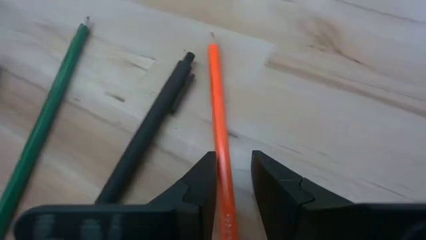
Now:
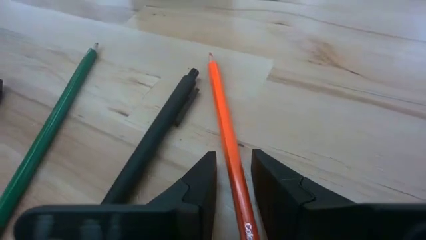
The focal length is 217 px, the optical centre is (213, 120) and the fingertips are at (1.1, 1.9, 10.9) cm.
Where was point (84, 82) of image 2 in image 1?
[78, 62]
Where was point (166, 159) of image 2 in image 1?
[162, 147]
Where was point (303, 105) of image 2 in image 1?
[299, 95]
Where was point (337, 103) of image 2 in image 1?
[334, 94]
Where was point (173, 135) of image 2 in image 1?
[169, 123]
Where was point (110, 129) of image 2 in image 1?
[106, 115]
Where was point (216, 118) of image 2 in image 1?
[211, 107]
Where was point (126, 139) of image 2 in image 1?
[123, 126]
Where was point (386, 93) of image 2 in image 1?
[386, 85]
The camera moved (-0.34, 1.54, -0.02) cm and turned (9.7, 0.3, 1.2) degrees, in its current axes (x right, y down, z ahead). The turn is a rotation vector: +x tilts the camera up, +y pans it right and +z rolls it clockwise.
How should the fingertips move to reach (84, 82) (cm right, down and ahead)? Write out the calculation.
In image 1: (78, 62)
Lens distortion: small
Without the rotation = (78, 62) rotated by (-9.7, -0.3, -1.2) degrees = (80, 103)
Disparity in y = 103 - 82 = 21 px
Pixels from centre = 103 - 120 = -17 px
Depth = (focal length * move down - pixels from centre * move ahead) / disparity = (217 * 1.54 - (-17) * (-0.02)) / 21 = (334.18 - 0.34) / 21 = 333.84 / 21 = 15.9 cm
Right of the camera = (x - centre x) * depth / focal length = (84 - 213) * 15.9 / 217 = -9.5 cm
Down from the camera = (y - centre y) * depth / focal length = (82 - 120) * 15.9 / 217 = -2.8 cm
Offset = (right, down, depth) - fingertips = (-9.5, -2.8, 15.9) - (1.1, 1.9, 10.9) = (-10.6, -4.7, 5.0) cm
Is that point where the fingertips would close? no
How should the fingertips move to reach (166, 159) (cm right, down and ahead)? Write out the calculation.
In image 1: (162, 147)
Lens distortion: small
Without the rotation = (162, 147) rotated by (-9.7, -0.3, -1.2) degrees = (160, 187)
Disparity in y = 187 - 159 = 28 px
Pixels from centre = 187 - 120 = 67 px
Depth = (focal length * move down - pixels from centre * move ahead) / disparity = (217 * 1.54 - 67 * (-0.02)) / 28 = (334.18 - (-1.34)) / 28 = 335.52 / 28 = 12.0 cm
Right of the camera = (x - centre x) * depth / focal length = (166 - 213) * 12.0 / 217 = -2.6 cm
Down from the camera = (y - centre y) * depth / focal length = (159 - 120) * 12.0 / 217 = 2.2 cm
Offset = (right, down, depth) - fingertips = (-2.6, 2.2, 12.0) - (1.1, 1.9, 10.9) = (-3.7, 0.3, 1.1) cm
Is that point where the fingertips would close? maybe
